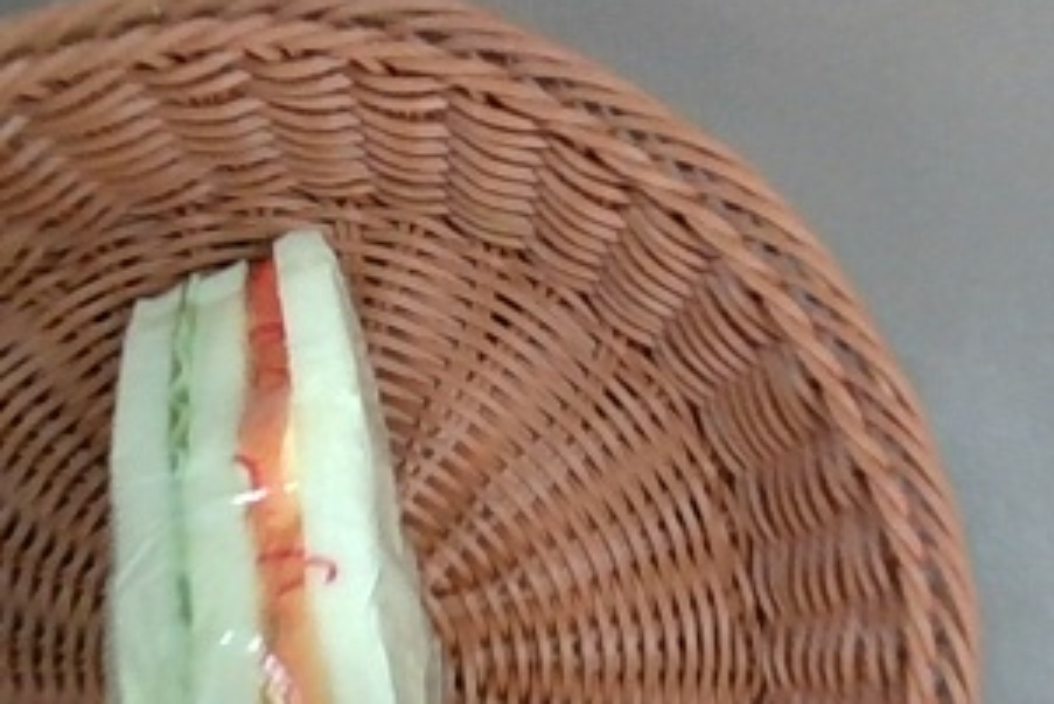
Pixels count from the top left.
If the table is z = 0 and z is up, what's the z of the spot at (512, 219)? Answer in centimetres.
2.2 cm
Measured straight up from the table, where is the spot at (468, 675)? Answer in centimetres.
1.6 cm
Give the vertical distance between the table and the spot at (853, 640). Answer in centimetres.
3.9 cm
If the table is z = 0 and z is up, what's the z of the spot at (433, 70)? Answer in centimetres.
5.7 cm
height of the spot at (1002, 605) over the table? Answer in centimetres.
0.0 cm
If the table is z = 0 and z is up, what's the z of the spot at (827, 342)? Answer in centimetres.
5.3 cm
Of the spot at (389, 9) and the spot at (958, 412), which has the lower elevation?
The spot at (958, 412)
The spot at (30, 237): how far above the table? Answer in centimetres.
1.7 cm
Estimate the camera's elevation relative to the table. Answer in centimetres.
32.9 cm
